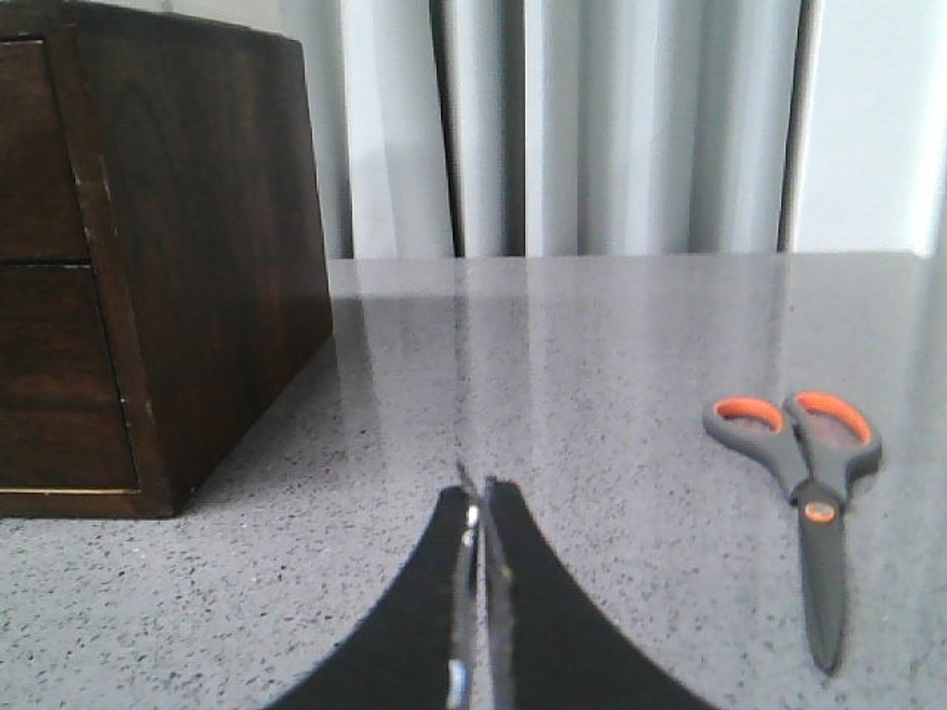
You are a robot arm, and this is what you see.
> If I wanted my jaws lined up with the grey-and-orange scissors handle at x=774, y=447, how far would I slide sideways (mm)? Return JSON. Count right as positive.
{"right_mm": 139}
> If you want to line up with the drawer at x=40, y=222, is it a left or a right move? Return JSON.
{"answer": "left"}
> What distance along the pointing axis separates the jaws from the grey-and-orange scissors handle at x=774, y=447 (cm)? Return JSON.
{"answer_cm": 19.7}
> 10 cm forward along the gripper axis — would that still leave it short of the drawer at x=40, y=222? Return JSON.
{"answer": true}
